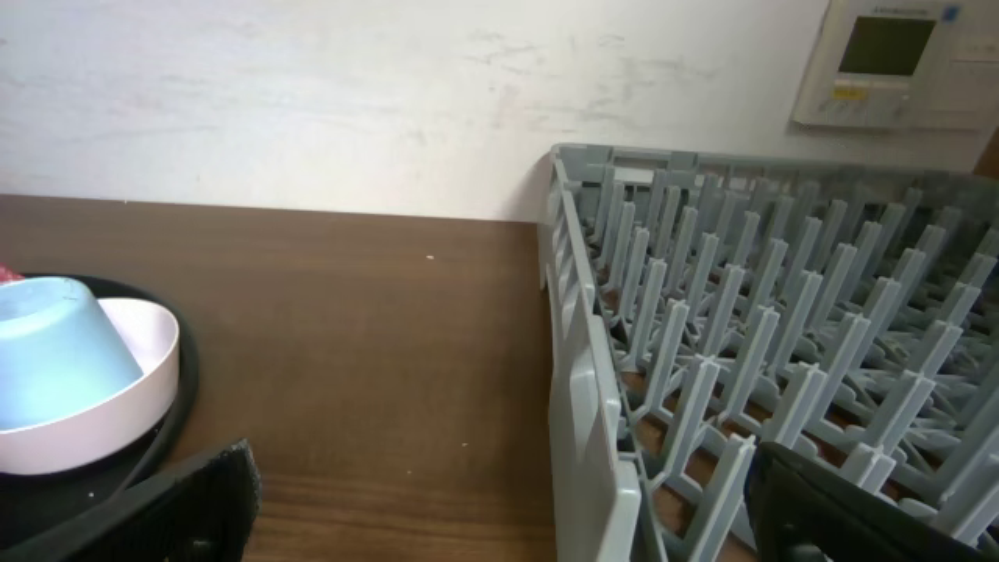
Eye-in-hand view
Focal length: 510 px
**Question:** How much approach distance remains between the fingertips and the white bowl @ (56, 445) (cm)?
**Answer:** Approximately 12.7 centimetres

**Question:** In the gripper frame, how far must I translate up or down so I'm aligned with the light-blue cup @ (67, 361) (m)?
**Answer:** Down 0.078 metres

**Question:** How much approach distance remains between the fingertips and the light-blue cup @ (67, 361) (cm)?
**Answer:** Approximately 14.9 centimetres

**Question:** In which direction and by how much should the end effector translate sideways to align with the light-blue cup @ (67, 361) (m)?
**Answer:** Left 0.226 metres

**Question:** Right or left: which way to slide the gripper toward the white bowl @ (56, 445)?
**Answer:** Left

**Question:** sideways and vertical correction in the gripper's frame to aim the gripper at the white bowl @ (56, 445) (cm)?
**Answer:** Left 22.8 centimetres, down 11.5 centimetres

